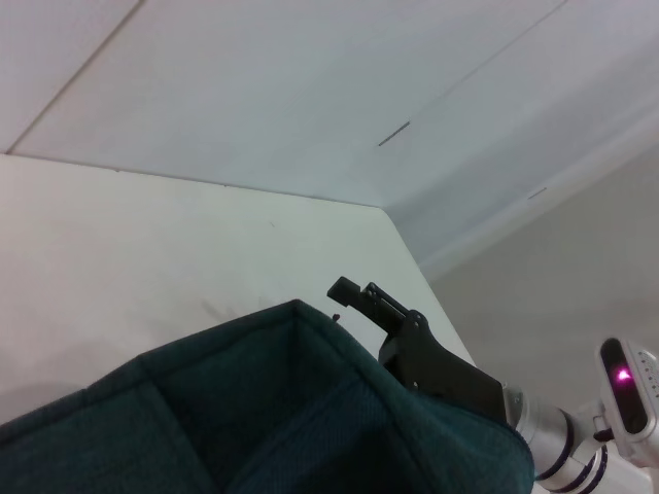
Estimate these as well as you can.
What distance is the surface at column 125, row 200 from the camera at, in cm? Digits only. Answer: 48.4
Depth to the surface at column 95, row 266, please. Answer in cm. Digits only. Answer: 42.5
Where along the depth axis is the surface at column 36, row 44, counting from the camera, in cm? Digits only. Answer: 34.6
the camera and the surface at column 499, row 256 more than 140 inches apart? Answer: Nope
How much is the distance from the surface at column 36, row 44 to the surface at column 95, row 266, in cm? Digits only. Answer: 14.6
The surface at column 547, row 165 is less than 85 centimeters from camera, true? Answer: Nope
